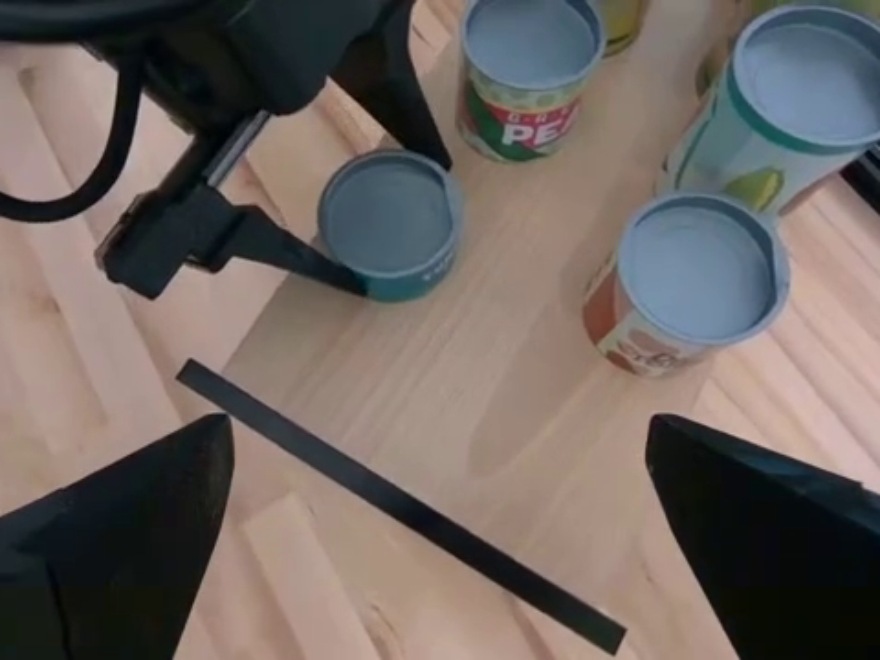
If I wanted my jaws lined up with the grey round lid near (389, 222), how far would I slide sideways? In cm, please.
left 1.3
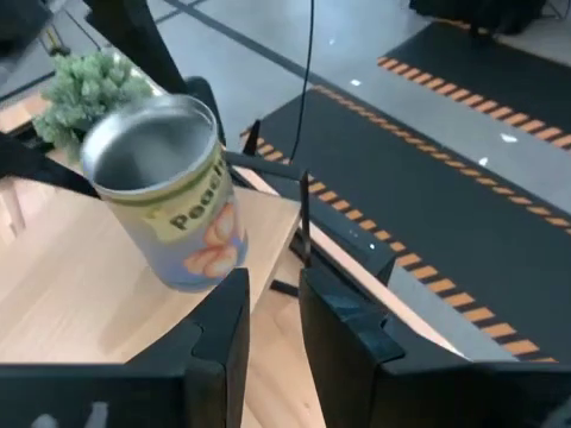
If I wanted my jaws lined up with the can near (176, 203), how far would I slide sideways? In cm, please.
left 4.0
